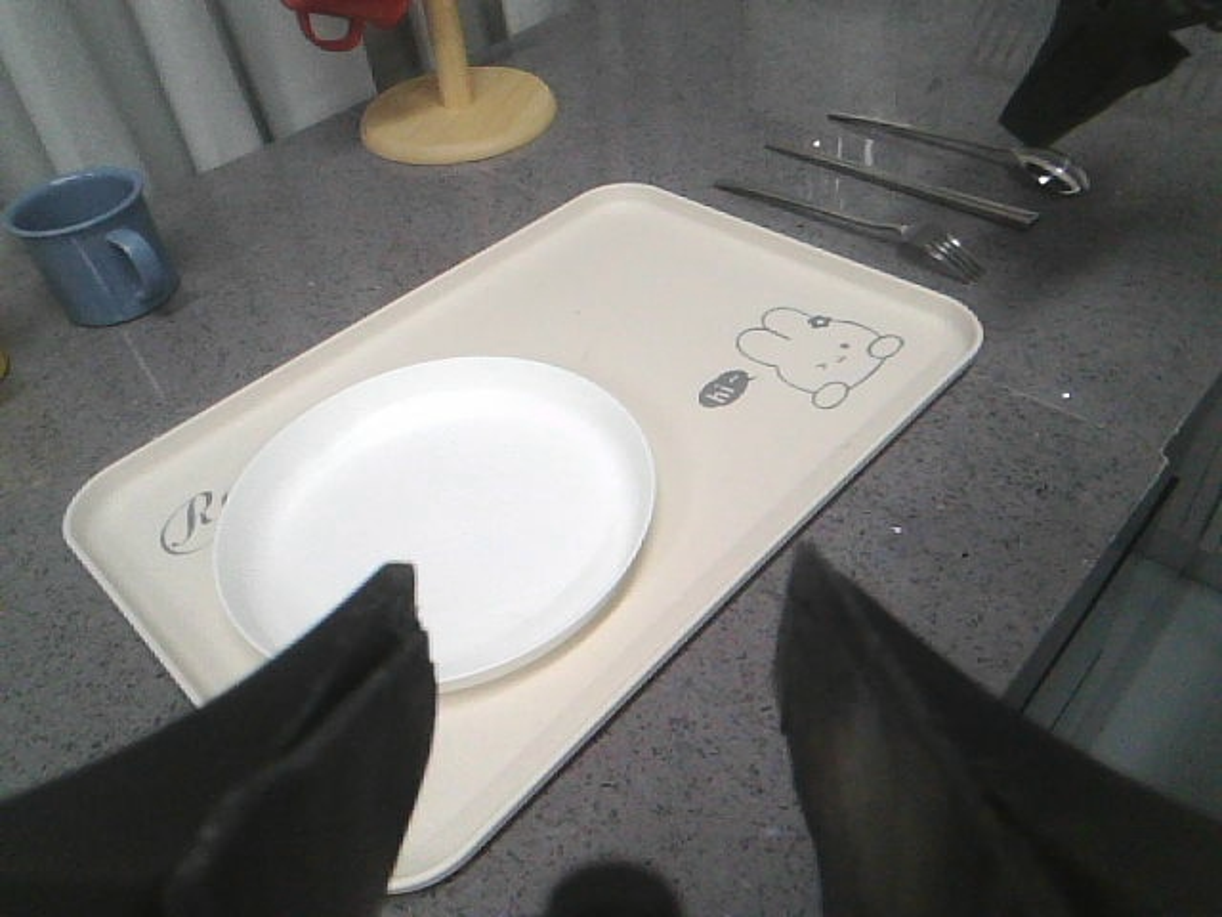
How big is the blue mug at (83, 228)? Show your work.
Real span ≈ 9.3 cm
Edge pixels: (65, 176), (117, 322)
Span in the image = √((117 - 65)² + (322 - 176)²) = 155 px
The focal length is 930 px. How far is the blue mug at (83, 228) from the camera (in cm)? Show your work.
Distance from the camera = focal length · real span / span in the image = 930 · 9.3 / 155 = 55.8 cm
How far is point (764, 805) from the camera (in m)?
0.30
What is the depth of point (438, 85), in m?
0.77
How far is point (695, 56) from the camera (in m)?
0.77
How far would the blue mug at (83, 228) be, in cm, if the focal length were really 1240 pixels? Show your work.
Distance from the camera = focal length · real span / span in the image = 1240 · 9.3 / 155 = 74.4 cm
